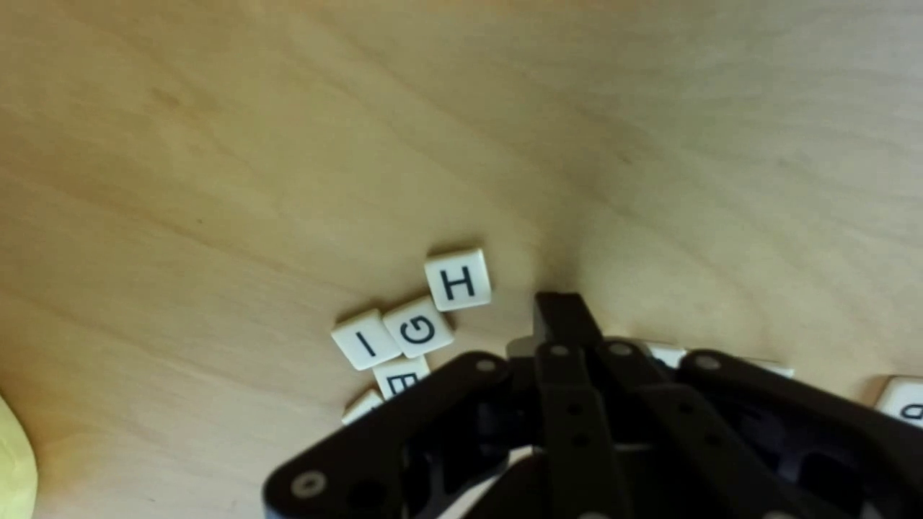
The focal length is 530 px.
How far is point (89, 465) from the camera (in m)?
0.22
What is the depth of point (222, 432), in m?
0.21
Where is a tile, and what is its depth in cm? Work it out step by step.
Position in the image: (456, 269)
Edges: (429, 286), (487, 274)
Span in pixels = √((487 - 429)² + (286 - 274)²) = 59 px
Actual span ≈ 1.9 cm
Distance = focal length · actual span / span in pixels = 530 · 1.9 / 59 = 17.1 cm
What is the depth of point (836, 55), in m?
0.14
